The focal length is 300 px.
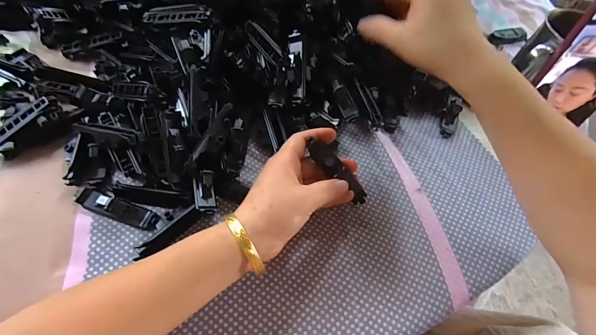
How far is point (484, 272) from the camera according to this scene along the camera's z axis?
0.931 ft

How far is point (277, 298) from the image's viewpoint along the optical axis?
0.845ft

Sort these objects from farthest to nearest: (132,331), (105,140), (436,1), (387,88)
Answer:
1. (387,88)
2. (105,140)
3. (436,1)
4. (132,331)

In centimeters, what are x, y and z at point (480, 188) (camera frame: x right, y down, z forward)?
(19.8, 2.3, 32.9)

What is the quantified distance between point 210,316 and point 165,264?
2.76 inches

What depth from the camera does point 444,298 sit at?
0.885 ft

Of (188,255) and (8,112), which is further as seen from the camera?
(8,112)

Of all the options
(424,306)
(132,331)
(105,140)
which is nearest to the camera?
(132,331)

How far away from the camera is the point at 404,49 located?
0.258 meters

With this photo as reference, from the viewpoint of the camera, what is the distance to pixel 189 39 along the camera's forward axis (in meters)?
0.318

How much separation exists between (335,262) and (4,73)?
41.5 centimetres

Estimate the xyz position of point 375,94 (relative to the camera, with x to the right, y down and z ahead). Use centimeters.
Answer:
(9.3, -8.8, 36.7)

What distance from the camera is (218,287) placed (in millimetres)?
222

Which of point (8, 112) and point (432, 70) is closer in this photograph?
point (432, 70)

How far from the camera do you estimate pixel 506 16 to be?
1.681ft

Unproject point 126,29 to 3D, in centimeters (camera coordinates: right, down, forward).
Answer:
(-21.0, -16.9, 37.4)

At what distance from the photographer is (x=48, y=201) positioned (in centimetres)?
28.0

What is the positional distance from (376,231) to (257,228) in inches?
5.19

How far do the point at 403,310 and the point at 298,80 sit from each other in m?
0.245

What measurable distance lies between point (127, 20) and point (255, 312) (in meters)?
0.367

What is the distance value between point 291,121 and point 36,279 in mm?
261

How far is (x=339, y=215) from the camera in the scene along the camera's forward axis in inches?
11.89

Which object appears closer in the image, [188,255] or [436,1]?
[188,255]
